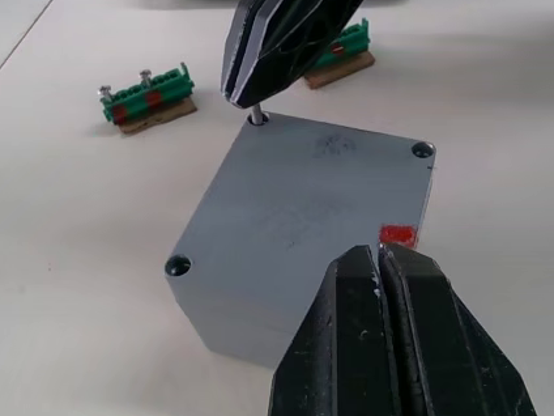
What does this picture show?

A grey square box sits on a pale surface with black gripper parts and a tool tip over it, and two green connector-like pieces lie nearby.

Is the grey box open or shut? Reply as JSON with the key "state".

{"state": "shut"}

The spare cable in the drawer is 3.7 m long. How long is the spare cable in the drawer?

3.7 m

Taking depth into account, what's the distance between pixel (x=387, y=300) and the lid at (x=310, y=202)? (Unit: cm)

The distance is about 9.3 cm.

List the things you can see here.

A grey box, two green connector-like pieces, black gripper fingers, a black tool with a metal tip, and a pale tabletop.

